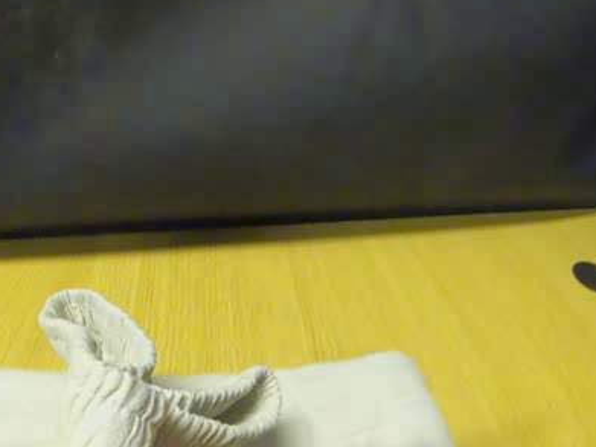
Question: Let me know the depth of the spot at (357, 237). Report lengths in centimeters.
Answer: 48.6 centimeters

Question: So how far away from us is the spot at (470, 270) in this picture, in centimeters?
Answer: 45.2 centimeters

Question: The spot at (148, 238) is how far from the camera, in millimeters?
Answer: 447 millimeters

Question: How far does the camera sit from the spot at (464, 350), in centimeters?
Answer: 35.0 centimeters

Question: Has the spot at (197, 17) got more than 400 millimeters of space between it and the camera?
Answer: nope

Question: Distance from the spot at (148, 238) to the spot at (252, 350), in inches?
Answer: 7.1 inches

